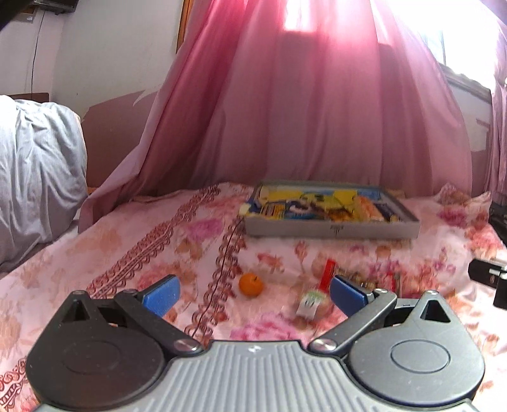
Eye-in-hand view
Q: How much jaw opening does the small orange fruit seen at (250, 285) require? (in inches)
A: Approx. 1.6 inches.
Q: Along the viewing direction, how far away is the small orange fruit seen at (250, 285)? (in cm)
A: Approx. 35.6 centimetres.
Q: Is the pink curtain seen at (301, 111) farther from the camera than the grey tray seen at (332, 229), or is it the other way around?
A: The pink curtain.
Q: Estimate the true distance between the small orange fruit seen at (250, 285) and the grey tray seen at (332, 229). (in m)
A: Approx. 0.180 metres.
